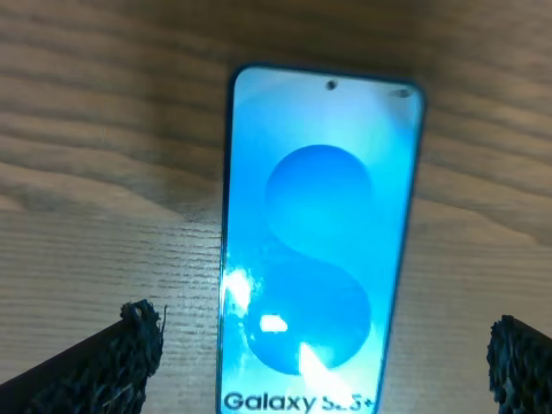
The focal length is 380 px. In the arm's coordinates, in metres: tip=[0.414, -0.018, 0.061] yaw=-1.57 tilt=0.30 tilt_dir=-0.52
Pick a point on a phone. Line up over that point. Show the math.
Phone: pixel (326, 127)
Spot straight below the gripper: (300, 260)
Gap right in the picture ~ 0.010 m
Gap up in the picture ~ 0.053 m
Picture right, in the arm's axes = (cos(yaw), sin(yaw)) = (cos(-1.57), sin(-1.57)) = (0.001, -1.000)
Picture up, in the arm's axes = (-sin(yaw), cos(yaw)) = (1.000, 0.001)
Move = gap right * picture right + gap up * picture up = 0.010 * (0.001, -1.000) + 0.053 * (1.000, 0.001) = (0.053, -0.010) m
New position = tip + move = (0.414, -0.018) + (0.053, -0.010) = (0.467, -0.028) m
Distance to move = sqrt(0.053**2 + (-0.010)**2) = 0.054 m
Already lined up (within 0.02 m)? 0.054 >= 0.02, so no
